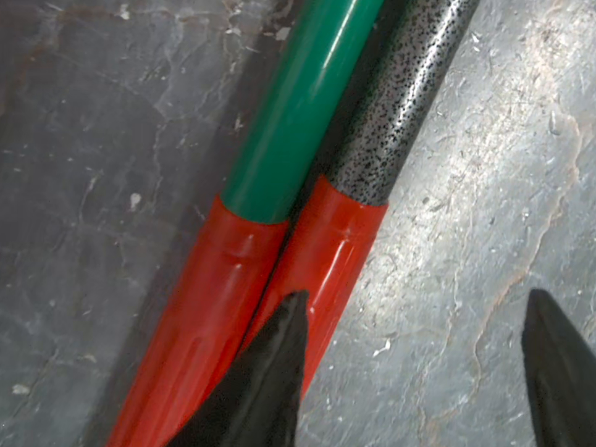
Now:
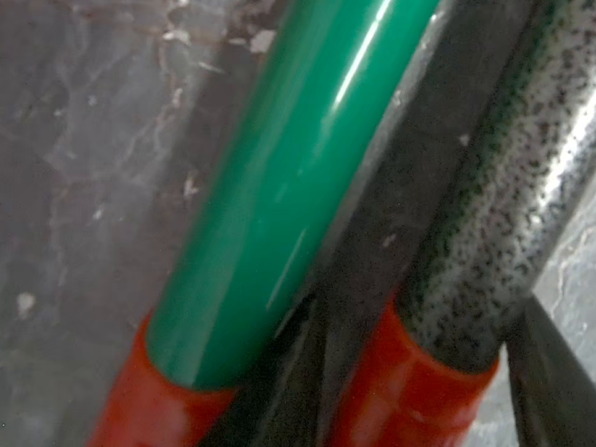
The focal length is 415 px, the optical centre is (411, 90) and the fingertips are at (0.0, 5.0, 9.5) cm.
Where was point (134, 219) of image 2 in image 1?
[204, 144]
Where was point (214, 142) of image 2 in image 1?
[254, 93]
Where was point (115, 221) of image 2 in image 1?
[192, 146]
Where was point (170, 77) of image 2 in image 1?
[229, 55]
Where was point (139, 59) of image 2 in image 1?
[211, 45]
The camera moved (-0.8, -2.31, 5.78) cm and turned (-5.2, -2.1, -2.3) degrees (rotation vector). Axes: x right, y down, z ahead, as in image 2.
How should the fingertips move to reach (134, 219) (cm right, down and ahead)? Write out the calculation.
In image 1: (204, 144)
Lens distortion: small
Corrected for the turn = (204, 144) rotated by (5.2, 2.1, 2.3) degrees = (223, 98)
Disparity in y = 98 - 219 = -121 px
Pixels from centre = 98 - 90 = 8 px
Depth = (focal length × move down - pixels from centre × move ahead) / disparity = (415 × (-2.31) - 8 × 5.78) / (-121) = (-958.65 - 46.24) / (-121) = -1004.89 / (-121) = 8.3 cm
Right of the camera ≈ -5.6 cm
Down from the camera ≈ 2.4 cm
Offset = (right, down, depth) - fingertips = (-5.6, 2.4, 8.3) - (0.0, 5.0, 9.5) = (-5.6, -2.6, -1.2) cm
Between the fingers? no
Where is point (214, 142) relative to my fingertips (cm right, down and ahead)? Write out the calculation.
In image 1: (254, 93)
Lens distortion: small
Corrected for the turn = (254, 93) rotated by (5.2, 2.1, 2.3) degrees = (271, 50)
Disparity in y = 50 - 142 = -92 px
Pixels from centre = 50 - 90 = -40 px
Depth = (focal length × move down - pixels from centre × move ahead) / disparity = (415 × (-2.31) - (-40) × 5.78) / (-92) = (-958.65 - (-231.2)) / (-92) = -727.45 / (-92) = 7.9 cm
Right of the camera = (x - centre x) × depth / focal length = (214 - 411) × 7.9 / 415 = -3.8 cm
Down from the camera = (y - centre y) × depth / focal length = (142 - 90) × 7.9 / 415 = 1.0 cm
Offset = (right, down, depth) - fingertips = (-3.8, 1.0, 7.9) - (0.0, 5.0, 9.5) = (-3.8, -4.0, -1.6) cm
Between the fingers? no
